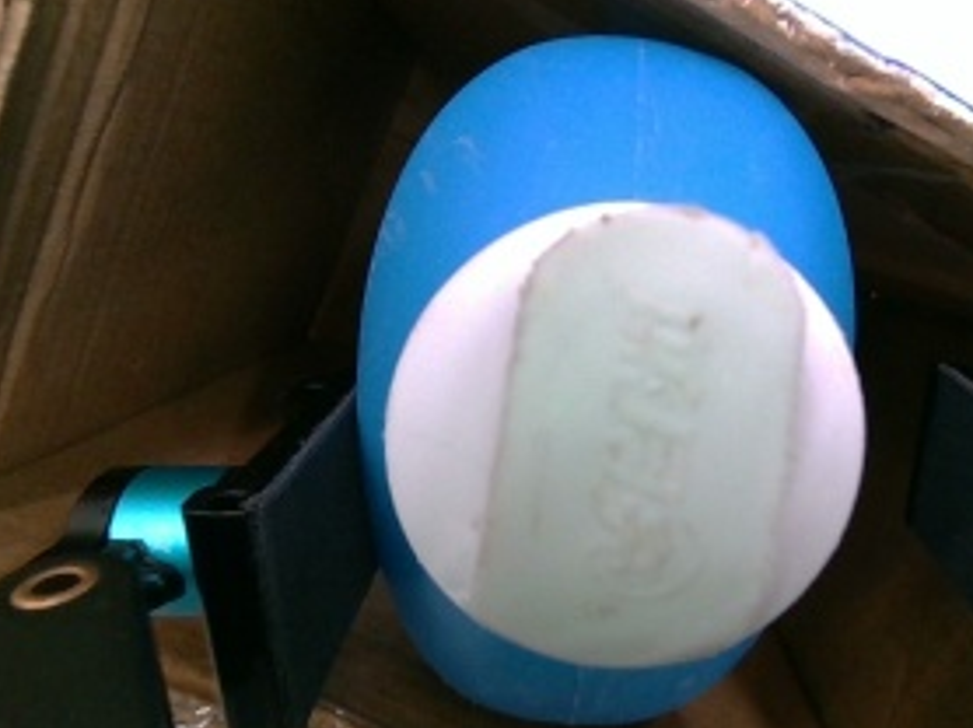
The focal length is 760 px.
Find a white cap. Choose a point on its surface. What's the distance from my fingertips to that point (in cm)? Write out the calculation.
Where the fingertips would meet: pixel (653, 446), depth ≈ 11.4 cm
White cap: pixel (628, 432), depth ≈ 6.4 cm
Forward = object depth - fingertip depth = 6.4 - 11.4 = -5.0 cm
Right of the fingertips ≈ -0.6 cm
Down from the fingertips ≈ -0.4 cm
Straight-line distance = √(forward² + right² + down²) = √((-5.0)² + (-0.6)² + (-0.4)²) = 5.1 cm
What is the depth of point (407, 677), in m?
0.114
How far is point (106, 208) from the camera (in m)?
0.103
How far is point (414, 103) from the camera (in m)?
0.231
